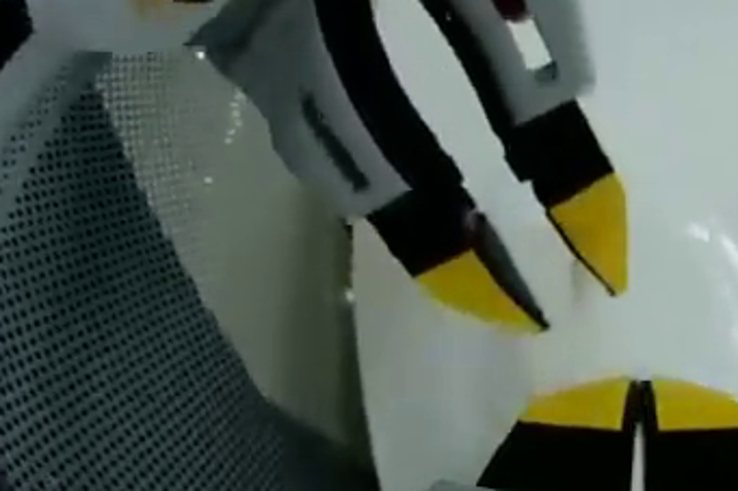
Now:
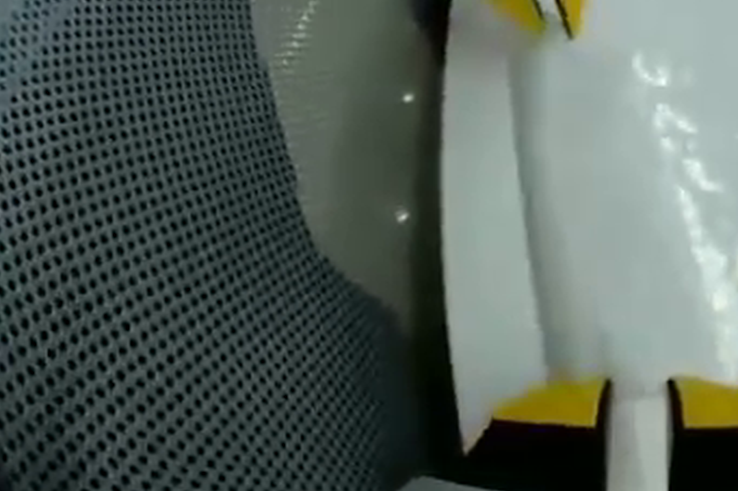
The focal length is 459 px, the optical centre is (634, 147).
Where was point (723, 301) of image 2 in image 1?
out of view
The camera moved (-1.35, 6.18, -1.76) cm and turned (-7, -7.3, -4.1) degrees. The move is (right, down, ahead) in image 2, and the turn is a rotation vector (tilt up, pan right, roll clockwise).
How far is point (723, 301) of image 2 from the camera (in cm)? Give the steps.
In image 1: out of view, so can't triangulate
Depth ≈ 16.6 cm
